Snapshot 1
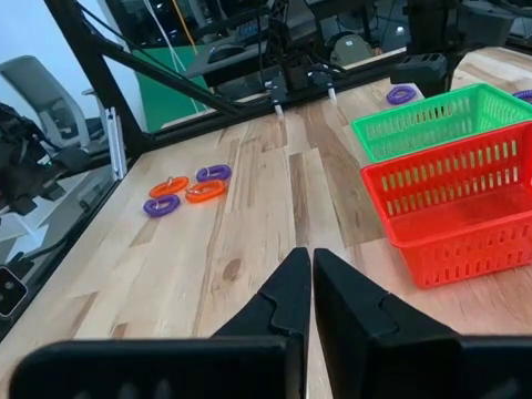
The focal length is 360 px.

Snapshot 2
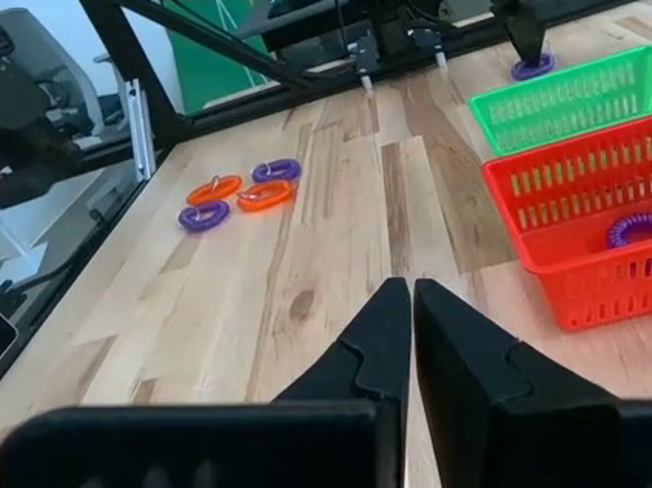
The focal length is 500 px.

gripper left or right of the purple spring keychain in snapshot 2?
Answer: Right
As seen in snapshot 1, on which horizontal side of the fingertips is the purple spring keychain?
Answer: Left
